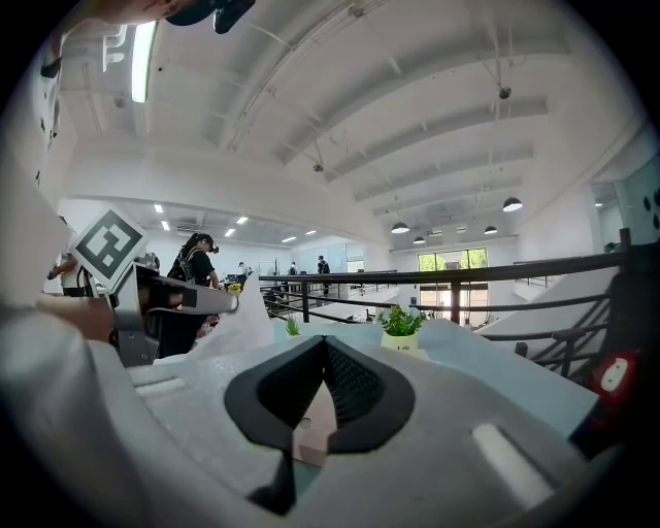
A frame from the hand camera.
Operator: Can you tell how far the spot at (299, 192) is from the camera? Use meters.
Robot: 3.972
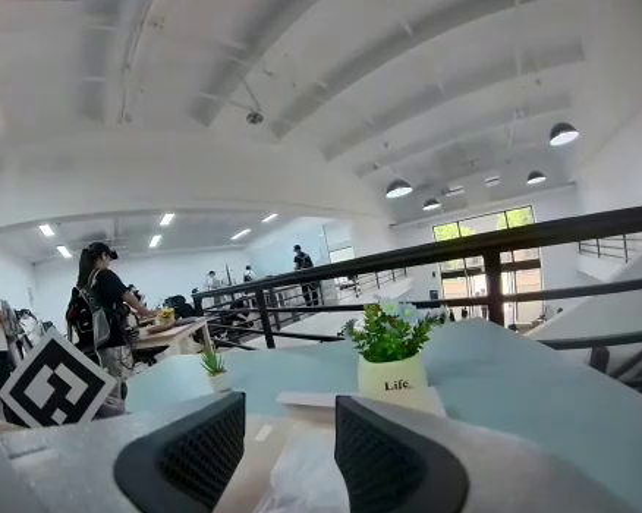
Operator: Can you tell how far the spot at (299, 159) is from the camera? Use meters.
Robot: 4.987
